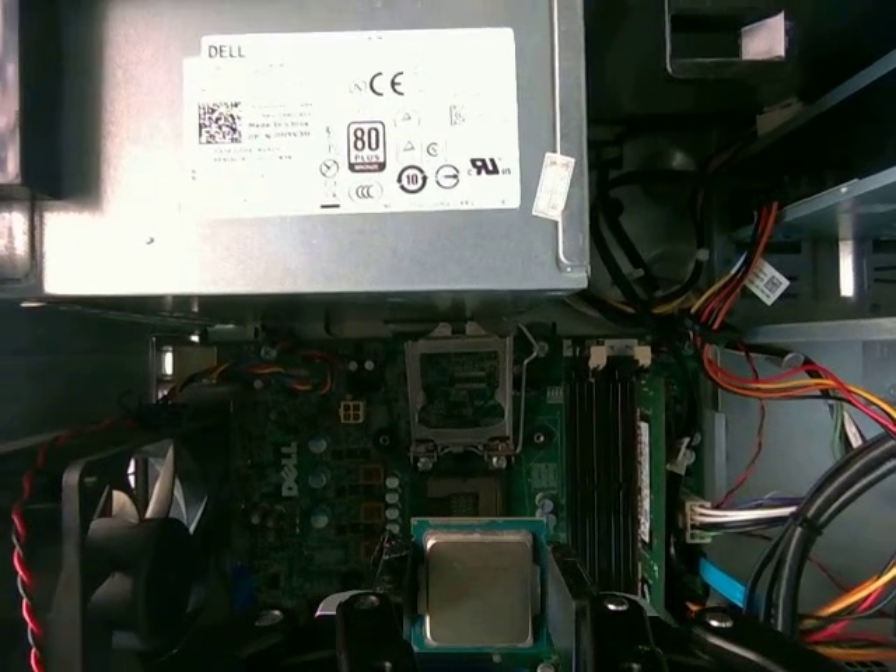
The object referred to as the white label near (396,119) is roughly 78 millimetres long.
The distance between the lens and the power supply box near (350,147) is 129 millimetres.
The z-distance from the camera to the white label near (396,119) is 129 millimetres.
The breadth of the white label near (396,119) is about 43 millimetres.
